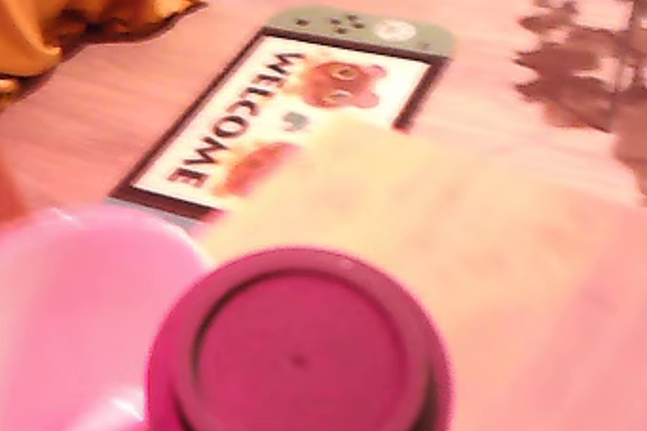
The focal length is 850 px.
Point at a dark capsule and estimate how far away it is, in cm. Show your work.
Position in the image: (296, 386)
Edges: (147, 394), (450, 394)
Apparent size = 450 − 147 = 303 px
True size ≈ 3.5 cm
Depth = focal length × true size ÷ apparent size = 850 × 3.5 ÷ 303 = 9.8 cm
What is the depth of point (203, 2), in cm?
205.7
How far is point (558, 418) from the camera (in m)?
0.27
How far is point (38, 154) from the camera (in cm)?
165.7
